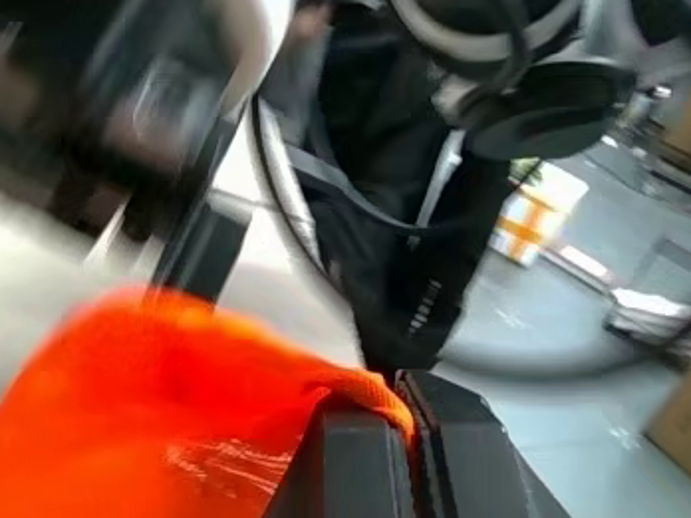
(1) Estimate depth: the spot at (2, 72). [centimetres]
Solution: The depth is 11.5 centimeters.
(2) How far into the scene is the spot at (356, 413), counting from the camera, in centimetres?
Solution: Around 7.9 centimeters.
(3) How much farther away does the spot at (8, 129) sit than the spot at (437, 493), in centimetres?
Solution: My estimate is 5.4 centimeters.
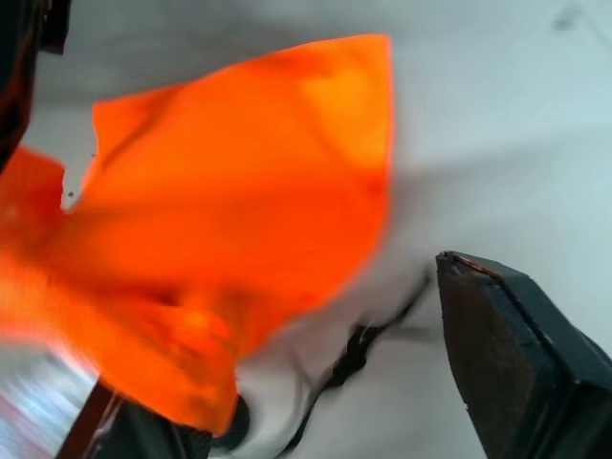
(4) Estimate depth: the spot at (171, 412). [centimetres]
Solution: The depth is 6.4 centimeters.
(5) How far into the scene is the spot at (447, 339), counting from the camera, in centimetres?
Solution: Around 9.1 centimeters.
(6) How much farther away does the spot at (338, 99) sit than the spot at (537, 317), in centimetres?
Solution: My estimate is 10.1 centimeters.
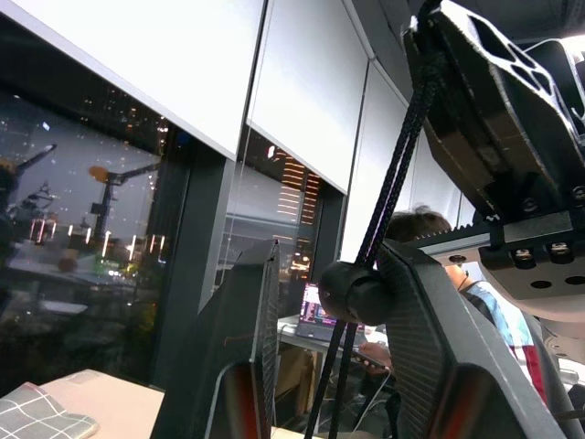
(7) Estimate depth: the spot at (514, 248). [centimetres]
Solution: The depth is 11.2 centimeters.
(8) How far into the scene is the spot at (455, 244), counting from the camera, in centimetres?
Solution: Around 12.3 centimeters.
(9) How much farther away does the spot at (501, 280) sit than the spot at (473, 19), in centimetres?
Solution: My estimate is 3.4 centimeters.
